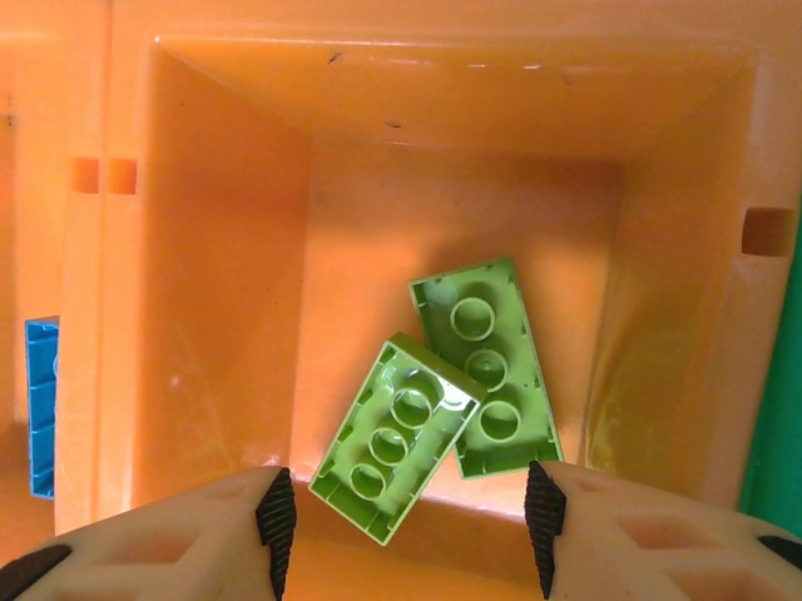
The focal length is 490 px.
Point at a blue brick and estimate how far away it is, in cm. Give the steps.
Location: (41, 405)
Edges: (41, 318), (41, 497)
Apparent span = 497 - 318 = 179 px
True span ~ 6.3 cm
Depth = focal length * true span / apparent span = 490 * 6.3 / 179 = 17.2 cm
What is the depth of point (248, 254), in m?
0.133
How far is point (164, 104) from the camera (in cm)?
9.4
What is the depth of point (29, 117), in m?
0.183
